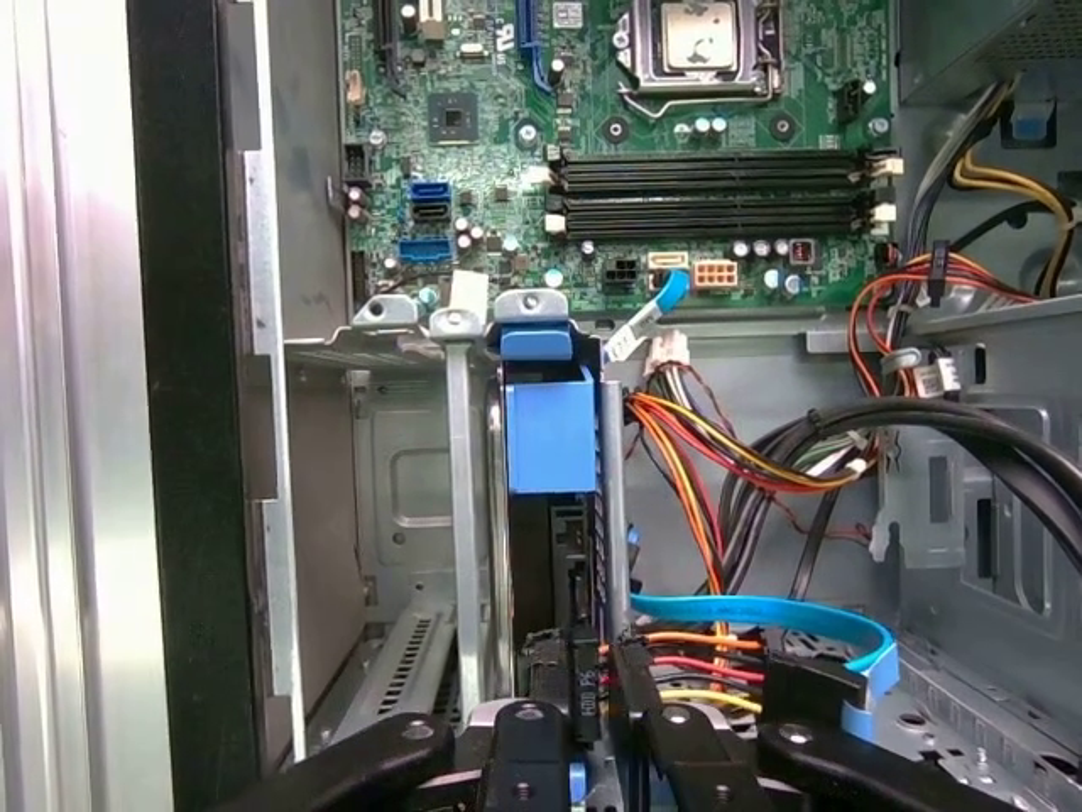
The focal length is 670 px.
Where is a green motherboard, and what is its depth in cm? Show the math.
Location: (470, 97)
Opposite edges: (347, 157), (864, 157)
Span in pixels = 864 − 347 = 517 px
Real span ≈ 22.8 cm
Depth = focal length × real span ÷ span in pixels = 670 × 22.8 ÷ 517 = 29.5 cm
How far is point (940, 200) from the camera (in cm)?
31.4
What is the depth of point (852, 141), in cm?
30.2
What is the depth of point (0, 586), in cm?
31.5
